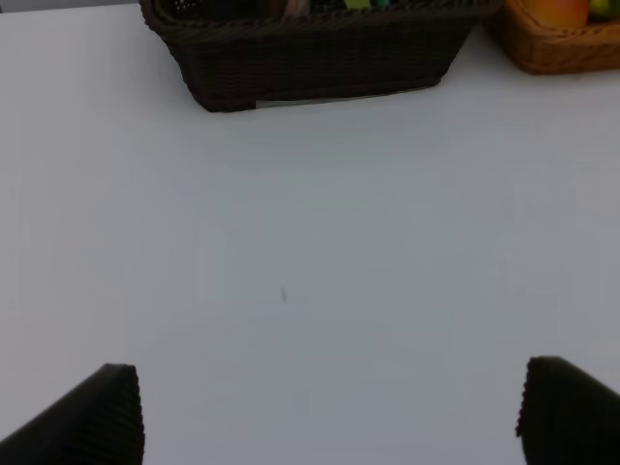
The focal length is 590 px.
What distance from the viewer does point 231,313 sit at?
0.413 m

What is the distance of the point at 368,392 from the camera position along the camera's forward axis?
383mm

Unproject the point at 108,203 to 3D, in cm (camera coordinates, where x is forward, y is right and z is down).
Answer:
(46.8, -15.8, -1.9)

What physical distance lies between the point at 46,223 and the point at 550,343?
14.99 inches

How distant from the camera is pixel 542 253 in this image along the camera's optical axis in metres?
0.465

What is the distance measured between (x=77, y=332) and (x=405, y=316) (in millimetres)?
225

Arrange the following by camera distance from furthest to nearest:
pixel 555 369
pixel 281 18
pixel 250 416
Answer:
pixel 281 18 → pixel 250 416 → pixel 555 369

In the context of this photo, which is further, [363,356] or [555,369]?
[363,356]

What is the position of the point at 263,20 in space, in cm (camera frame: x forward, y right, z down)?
(45.7, -3.4, -16.0)

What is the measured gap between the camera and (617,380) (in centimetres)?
40.3

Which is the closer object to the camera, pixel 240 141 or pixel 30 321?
pixel 30 321

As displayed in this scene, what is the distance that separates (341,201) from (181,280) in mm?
144

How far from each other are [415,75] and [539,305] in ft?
0.777

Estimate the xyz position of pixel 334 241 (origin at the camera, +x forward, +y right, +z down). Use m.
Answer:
(0.458, 0.020, 0.011)

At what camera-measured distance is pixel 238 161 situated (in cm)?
50.5

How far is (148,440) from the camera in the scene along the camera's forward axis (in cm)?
35.5

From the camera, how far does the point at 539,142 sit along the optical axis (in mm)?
545

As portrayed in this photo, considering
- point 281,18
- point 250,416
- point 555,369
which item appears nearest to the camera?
point 555,369

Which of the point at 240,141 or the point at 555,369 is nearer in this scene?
the point at 555,369

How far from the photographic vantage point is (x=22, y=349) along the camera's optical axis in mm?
388

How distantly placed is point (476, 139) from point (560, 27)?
16.8 centimetres

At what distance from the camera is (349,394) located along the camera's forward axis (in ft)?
1.250

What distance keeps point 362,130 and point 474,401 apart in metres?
0.260
